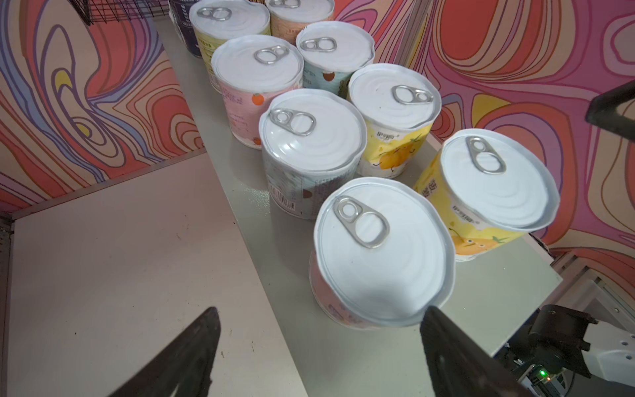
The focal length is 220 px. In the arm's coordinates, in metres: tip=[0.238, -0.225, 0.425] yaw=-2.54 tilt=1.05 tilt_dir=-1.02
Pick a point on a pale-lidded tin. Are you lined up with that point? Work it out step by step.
Pale-lidded tin: pixel (382, 258)
Going straight down, the gripper lands at: (308, 333)
Error right in the picture ≈ 0.033 m
Error up in the picture ≈ 0.026 m
Picture right, in the arm's axes = (cos(yaw), sin(yaw)) = (cos(-2.54), sin(-2.54)) = (-0.824, -0.566)
Picture up, in the arm's axes = (-sin(yaw), cos(yaw)) = (0.566, -0.824)
Move = error right × picture right + error up × picture up = 0.033 × (-0.824, -0.566) + 0.026 × (0.566, -0.824) = (-0.012, -0.040) m
Target = tip + move = (0.238, -0.225) + (-0.012, -0.040) = (0.226, -0.265) m
Distance to move = √((-0.012)² + (-0.040)²) = 0.042 m
Lined up (within 0.02 m)? 0.042 ≥ 0.02, so no
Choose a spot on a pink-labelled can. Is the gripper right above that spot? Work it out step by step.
Pink-labelled can: pixel (256, 64)
Going straight down, the gripper lands at: (308, 333)
Error right in the picture ≈ -0.050 m
Error up in the picture ≈ 0.178 m
Picture right, in the arm's axes = (cos(yaw), sin(yaw)) = (cos(-2.54), sin(-2.54)) = (-0.824, -0.566)
Picture up, in the arm's axes = (-sin(yaw), cos(yaw)) = (0.566, -0.824)
Move = error right × picture right + error up × picture up = -0.050 × (-0.824, -0.566) + 0.178 × (0.566, -0.824) = (0.142, -0.118) m
Target = tip + move = (0.238, -0.225) + (0.142, -0.118) = (0.380, -0.343) m
Distance to move = √(0.142² + (-0.118)²) = 0.185 m
Lined up (within 0.02 m)? 0.185 ≥ 0.02, so no
